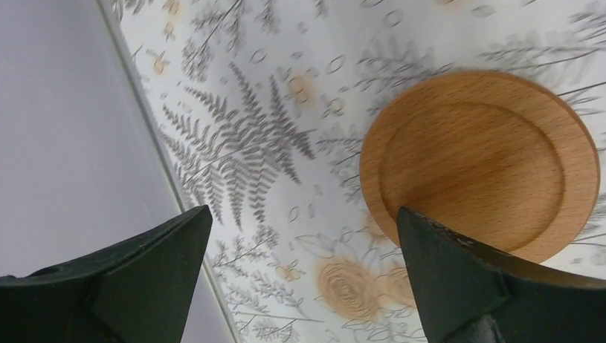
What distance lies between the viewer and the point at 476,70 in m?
0.122

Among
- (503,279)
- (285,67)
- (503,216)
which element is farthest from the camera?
(285,67)

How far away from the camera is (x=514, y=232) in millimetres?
129

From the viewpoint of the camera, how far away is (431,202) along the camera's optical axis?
0.466 feet

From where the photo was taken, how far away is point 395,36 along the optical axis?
0.436 ft

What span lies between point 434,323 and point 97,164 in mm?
293

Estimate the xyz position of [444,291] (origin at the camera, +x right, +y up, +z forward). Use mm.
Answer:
(44, -37, 97)

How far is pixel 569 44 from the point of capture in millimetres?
106

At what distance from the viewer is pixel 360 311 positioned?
0.194 m

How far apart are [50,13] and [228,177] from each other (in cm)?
21.7

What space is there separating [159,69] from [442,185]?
187 mm

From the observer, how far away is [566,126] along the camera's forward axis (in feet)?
0.355

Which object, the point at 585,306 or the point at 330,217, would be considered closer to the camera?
the point at 585,306

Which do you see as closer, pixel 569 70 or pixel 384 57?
pixel 569 70

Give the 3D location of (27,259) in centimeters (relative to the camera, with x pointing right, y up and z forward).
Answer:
(-20.2, -6.5, 23.4)

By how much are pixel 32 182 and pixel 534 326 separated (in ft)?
1.019

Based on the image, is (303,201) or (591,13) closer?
(591,13)

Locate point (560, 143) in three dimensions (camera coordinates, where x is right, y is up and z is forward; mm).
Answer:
(91, 10, 111)

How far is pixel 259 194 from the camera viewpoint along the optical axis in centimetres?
20.4

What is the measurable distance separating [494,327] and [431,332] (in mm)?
41

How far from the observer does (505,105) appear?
0.114m

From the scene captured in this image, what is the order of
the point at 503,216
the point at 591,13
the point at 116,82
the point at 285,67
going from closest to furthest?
the point at 591,13 < the point at 503,216 < the point at 285,67 < the point at 116,82

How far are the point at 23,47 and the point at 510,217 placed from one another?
1.131ft
